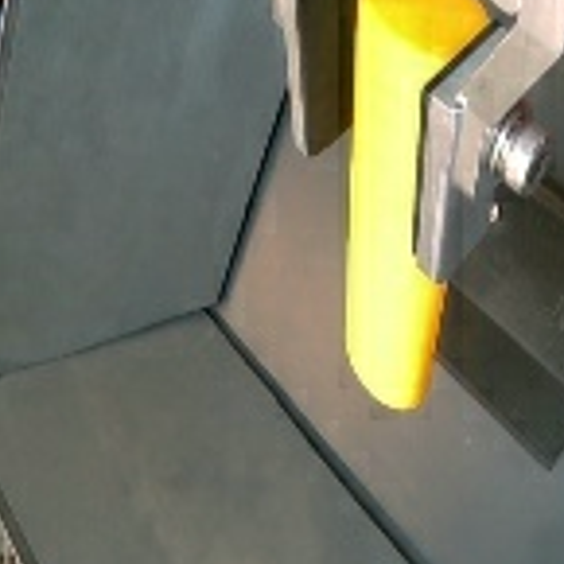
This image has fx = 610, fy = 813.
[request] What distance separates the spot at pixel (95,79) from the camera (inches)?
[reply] 19.5 inches.
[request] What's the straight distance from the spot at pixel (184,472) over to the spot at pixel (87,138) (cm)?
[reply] 21.6 centimetres.
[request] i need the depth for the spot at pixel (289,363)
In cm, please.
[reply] 50.7 centimetres.
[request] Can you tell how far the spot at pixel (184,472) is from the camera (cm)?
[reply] 49.9 centimetres.
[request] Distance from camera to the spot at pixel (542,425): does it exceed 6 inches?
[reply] Yes.
